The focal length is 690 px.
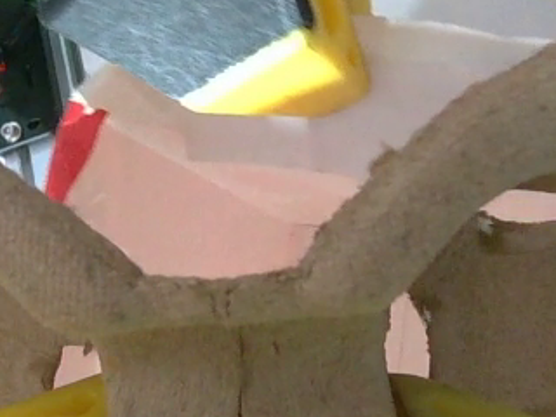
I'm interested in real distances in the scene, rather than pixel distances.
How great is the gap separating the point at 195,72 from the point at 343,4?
0.109 ft

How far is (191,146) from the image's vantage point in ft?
0.56

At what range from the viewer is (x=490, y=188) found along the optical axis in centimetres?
6.2

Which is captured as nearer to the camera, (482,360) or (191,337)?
(191,337)

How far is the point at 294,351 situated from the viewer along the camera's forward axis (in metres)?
0.06

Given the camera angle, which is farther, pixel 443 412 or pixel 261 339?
pixel 443 412

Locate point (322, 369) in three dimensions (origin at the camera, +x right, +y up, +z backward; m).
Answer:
(0.004, -0.014, -0.062)

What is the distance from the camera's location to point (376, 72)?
149mm

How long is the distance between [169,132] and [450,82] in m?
0.07

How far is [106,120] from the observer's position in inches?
6.53

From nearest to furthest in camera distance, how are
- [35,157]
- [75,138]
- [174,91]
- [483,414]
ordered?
[483,414] → [174,91] → [75,138] → [35,157]

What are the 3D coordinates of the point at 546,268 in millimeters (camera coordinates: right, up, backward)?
(35, -8, -91)

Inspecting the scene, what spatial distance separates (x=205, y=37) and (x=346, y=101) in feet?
0.13

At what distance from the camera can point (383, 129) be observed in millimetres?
157

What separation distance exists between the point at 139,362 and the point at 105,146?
117 mm

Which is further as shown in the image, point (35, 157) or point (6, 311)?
point (35, 157)

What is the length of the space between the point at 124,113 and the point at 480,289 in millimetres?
104

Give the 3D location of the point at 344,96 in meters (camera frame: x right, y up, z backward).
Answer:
(0.014, 0.025, -0.148)

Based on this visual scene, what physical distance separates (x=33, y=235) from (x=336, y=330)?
0.03 metres

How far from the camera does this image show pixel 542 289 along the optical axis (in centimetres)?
9.1

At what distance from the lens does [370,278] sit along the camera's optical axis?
0.06 meters

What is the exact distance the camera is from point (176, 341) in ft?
0.20

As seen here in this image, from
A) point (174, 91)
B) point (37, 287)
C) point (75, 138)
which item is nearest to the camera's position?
point (37, 287)
